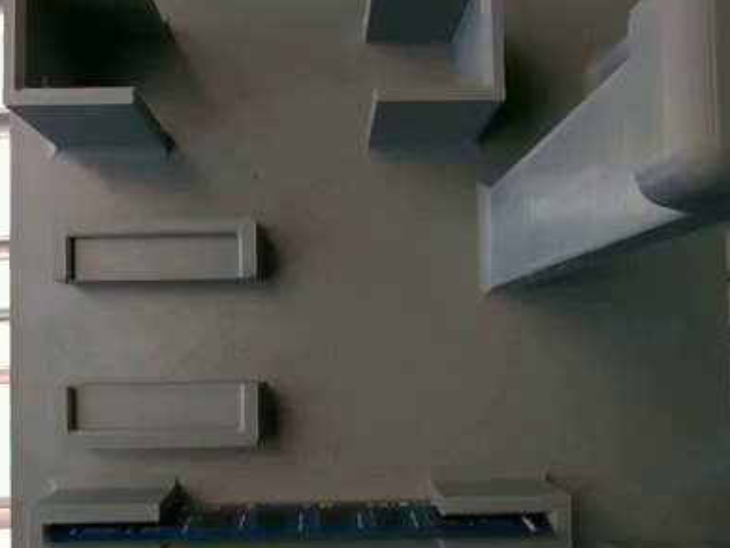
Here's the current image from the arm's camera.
camera-to-grey fixture at (341, 336) distance (centimeters) ... 22
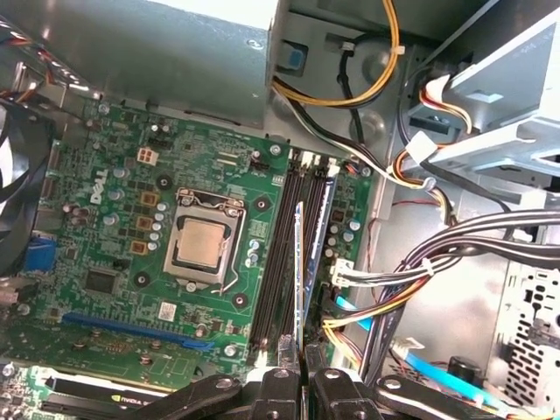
camera-to-green motherboard at (113, 236) distance (centimeters) ... 26
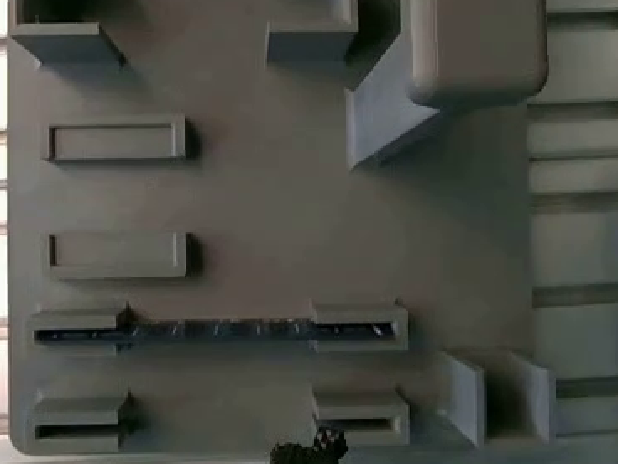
camera-to-spot at (430, 278) distance (centimeters) ... 28
